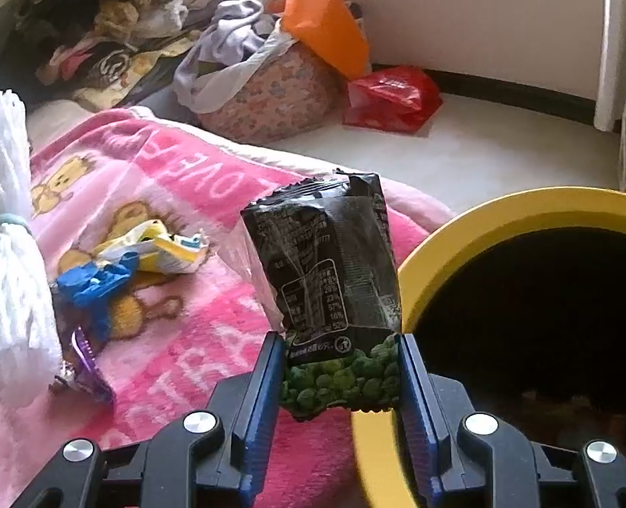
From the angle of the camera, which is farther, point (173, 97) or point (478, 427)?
point (173, 97)

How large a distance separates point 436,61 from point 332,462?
1.575m

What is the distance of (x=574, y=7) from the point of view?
908 mm

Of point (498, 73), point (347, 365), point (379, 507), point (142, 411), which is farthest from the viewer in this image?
point (498, 73)

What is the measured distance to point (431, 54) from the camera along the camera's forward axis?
56.15 inches

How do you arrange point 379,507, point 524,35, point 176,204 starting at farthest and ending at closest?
1. point 524,35
2. point 176,204
3. point 379,507

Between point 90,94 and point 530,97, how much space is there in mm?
1737

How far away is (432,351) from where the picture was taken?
240 millimetres

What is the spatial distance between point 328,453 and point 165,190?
321 mm

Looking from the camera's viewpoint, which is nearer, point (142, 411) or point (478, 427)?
point (478, 427)

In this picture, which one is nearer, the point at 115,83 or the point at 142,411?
the point at 142,411

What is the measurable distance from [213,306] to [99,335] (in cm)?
10.7

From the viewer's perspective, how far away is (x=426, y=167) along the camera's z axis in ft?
3.985

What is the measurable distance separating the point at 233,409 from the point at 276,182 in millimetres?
318

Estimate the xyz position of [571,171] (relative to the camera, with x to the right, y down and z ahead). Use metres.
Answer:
(0.767, -0.246, 1.028)

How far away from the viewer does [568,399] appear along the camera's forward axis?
1.076ft

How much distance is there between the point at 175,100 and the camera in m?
1.598

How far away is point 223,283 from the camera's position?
0.323 m

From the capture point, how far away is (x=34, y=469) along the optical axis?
0.723 ft

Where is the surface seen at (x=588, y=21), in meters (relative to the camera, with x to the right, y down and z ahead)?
(0.844, -0.728, 0.904)

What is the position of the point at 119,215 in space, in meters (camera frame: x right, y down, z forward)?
(-0.216, -0.041, 0.418)

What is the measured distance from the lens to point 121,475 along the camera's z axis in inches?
2.69

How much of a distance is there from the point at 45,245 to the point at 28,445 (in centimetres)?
25.7
